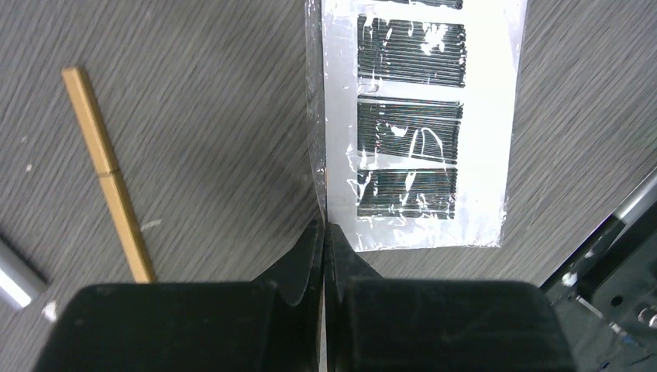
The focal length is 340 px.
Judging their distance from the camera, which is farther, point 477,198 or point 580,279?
point 580,279

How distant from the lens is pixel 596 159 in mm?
154

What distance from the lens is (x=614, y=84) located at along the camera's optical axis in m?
0.14

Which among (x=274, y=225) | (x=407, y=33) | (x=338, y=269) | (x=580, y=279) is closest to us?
(x=338, y=269)

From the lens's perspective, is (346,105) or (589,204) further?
(589,204)

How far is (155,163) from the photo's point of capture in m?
0.14

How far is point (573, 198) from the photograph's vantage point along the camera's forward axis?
15.9 cm

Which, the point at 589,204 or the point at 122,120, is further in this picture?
the point at 589,204

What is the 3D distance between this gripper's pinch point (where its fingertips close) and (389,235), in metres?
0.03

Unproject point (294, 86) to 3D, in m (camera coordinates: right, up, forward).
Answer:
(-0.014, 0.040, 0.133)

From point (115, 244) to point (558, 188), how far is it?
204 millimetres

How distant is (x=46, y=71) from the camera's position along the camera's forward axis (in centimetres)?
12.3

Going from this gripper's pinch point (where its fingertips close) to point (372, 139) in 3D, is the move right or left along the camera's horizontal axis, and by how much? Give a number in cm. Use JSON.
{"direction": "right", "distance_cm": 2.1}

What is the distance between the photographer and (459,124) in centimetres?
14.1

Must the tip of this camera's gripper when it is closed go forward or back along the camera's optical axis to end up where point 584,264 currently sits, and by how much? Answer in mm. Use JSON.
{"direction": "forward", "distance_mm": 21}

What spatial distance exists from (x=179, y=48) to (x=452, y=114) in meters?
0.11

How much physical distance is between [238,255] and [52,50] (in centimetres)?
10.6

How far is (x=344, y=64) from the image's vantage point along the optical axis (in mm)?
131

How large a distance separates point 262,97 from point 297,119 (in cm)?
1.7

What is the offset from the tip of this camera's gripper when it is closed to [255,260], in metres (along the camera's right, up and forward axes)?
(-0.031, -0.015, 0.004)

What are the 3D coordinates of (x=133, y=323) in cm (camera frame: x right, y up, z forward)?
(-1.8, -1.3, 3.1)

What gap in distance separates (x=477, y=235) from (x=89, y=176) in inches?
6.76

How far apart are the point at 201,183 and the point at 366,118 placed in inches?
2.93

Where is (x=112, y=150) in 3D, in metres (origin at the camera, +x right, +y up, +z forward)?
(-0.086, 0.015, 0.133)

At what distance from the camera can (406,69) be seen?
0.13m

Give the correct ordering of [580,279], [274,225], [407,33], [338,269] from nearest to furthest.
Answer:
[338,269]
[407,33]
[274,225]
[580,279]

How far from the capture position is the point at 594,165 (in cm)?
15.5
